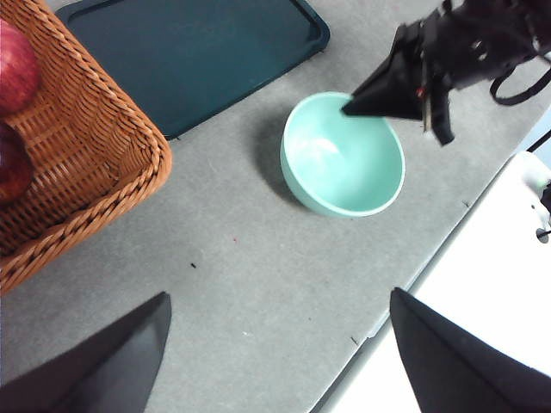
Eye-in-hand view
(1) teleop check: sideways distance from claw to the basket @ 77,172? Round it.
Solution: 7 inches left
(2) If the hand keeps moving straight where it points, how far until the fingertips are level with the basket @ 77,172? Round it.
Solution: around 8 inches
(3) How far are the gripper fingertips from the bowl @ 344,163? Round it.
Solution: around 12 inches
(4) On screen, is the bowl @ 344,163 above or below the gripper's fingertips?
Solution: above
